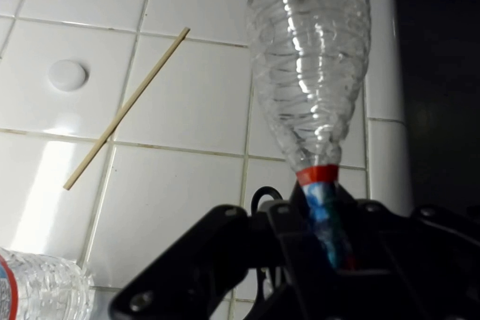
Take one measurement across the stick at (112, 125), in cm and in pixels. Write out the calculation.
Real size ≈ 18.6 cm
Opposite edges: (65, 189), (187, 28)
Apparent size = √((187 - 65)² + (189 - 28)²) = 202 px
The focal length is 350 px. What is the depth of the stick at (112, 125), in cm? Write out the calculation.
Depth = focal length · real size / apparent size = 350 · 18.6 / 202 = 32.2 cm
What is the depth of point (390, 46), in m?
0.351
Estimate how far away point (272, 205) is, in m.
0.131
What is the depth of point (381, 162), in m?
0.303
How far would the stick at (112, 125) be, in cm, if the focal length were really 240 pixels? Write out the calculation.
Depth = focal length · real size / apparent size = 240 · 18.6 / 202 = 22.1 cm
